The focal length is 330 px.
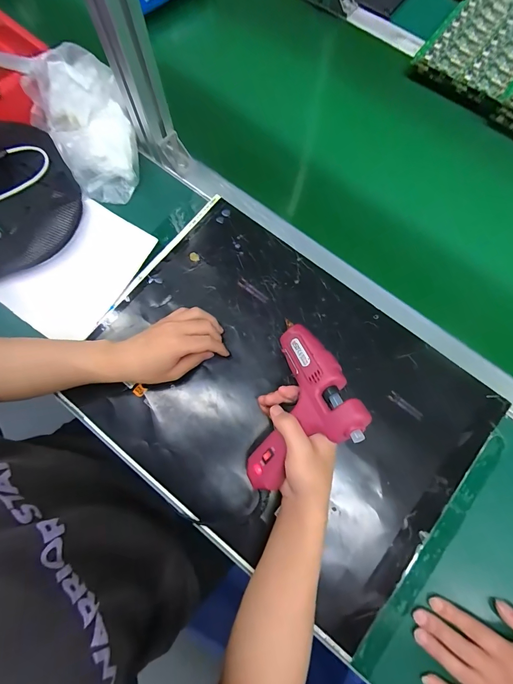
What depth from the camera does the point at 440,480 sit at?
0.409 metres

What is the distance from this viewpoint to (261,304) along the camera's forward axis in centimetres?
46.3

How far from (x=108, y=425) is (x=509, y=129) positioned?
76.1cm

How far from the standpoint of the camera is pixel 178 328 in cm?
39.1

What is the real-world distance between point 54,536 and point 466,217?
3.421 feet

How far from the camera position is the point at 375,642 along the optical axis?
0.363 m

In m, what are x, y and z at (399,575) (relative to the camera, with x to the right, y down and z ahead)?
(0.164, 0.268, 0.377)

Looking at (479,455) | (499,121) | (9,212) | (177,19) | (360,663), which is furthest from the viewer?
(177,19)

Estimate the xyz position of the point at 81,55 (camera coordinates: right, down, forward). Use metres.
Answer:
(-0.248, -0.407, 0.465)

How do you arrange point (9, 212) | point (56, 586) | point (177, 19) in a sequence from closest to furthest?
point (56, 586), point (9, 212), point (177, 19)

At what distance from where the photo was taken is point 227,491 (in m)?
0.410

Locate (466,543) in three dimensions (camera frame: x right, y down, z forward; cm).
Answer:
(26.9, 25.8, 41.9)

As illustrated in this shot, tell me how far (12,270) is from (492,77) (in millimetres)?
799

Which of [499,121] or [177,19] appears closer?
[499,121]

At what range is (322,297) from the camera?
45.7 cm

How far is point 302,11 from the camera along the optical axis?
59.6 cm

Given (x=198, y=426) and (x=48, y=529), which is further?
(x=198, y=426)

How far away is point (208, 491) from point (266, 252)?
338mm

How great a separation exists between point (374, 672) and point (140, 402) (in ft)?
1.316

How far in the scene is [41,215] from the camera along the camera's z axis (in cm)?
48.5

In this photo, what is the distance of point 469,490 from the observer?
1.333 ft

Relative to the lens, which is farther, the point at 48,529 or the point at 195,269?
the point at 195,269

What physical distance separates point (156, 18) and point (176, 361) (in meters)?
0.740
